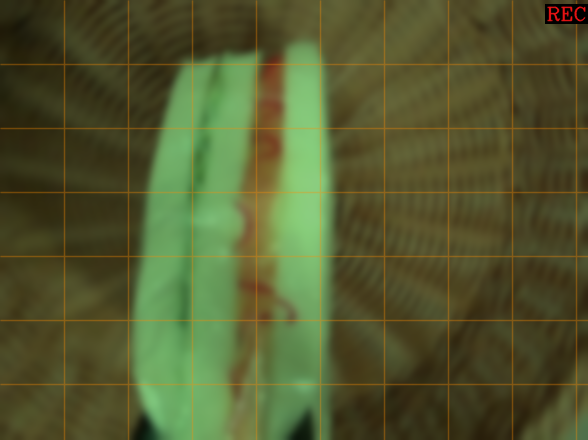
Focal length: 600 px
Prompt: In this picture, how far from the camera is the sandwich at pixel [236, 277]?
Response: Around 14.0 centimeters

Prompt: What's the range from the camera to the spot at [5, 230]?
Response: Around 25.3 centimeters

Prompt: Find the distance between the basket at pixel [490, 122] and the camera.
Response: Around 23.3 centimeters

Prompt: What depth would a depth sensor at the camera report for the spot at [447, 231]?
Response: Around 24.5 centimeters

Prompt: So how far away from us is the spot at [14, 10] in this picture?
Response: Around 22.1 centimeters

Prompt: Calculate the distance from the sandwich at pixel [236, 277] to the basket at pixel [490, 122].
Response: Around 14.0 centimeters

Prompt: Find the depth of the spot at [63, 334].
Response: Around 26.2 centimeters

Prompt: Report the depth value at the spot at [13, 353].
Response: Around 25.2 centimeters

